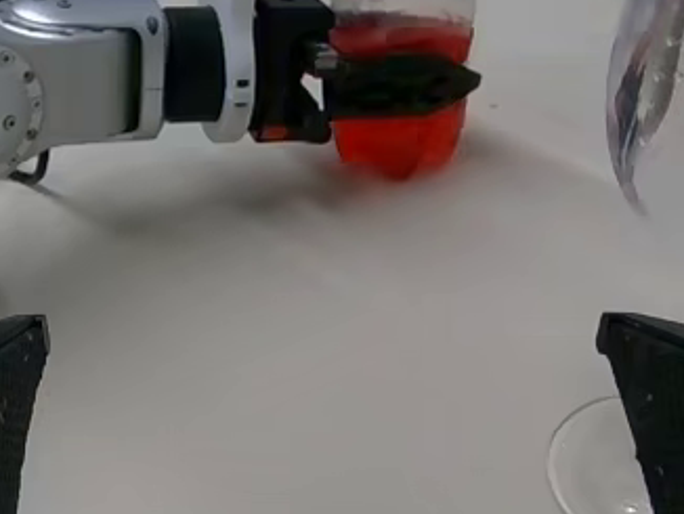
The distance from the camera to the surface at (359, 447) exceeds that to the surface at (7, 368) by 7.5 inches.
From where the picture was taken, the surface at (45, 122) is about 12.5 inches away.
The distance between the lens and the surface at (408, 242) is 14.6 inches.
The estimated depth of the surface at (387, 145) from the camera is 15.6 inches.
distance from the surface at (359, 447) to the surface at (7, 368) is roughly 7.9 inches
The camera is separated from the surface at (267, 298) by 13.4 inches.
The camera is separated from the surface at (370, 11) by 14.2 inches.
